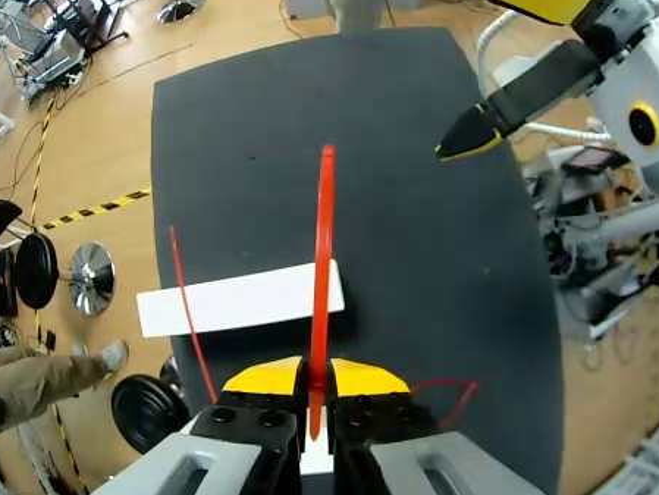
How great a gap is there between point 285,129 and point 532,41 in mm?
2149

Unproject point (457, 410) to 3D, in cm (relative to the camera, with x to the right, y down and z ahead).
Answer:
(21.9, 28.3, 45.1)

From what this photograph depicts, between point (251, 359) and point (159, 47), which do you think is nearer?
point (251, 359)

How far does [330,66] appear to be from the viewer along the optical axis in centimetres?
53.7

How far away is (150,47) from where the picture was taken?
4.784ft

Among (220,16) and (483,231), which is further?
(220,16)

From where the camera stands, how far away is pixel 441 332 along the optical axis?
0.47m

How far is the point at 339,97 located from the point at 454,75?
25.4 cm

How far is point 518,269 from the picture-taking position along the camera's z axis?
482mm

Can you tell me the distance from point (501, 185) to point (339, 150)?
1.000 ft

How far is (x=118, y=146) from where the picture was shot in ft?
4.45

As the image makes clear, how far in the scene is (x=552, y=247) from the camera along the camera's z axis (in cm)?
110.8

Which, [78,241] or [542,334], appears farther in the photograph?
[78,241]

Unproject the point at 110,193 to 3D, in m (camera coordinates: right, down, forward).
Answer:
(-1.144, -0.266, 1.319)

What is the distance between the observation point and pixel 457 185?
0.50 metres

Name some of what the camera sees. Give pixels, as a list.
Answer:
- thin red strap (323, 260)

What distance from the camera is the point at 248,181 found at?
50.5 cm

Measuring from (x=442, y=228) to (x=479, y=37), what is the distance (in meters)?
1.76
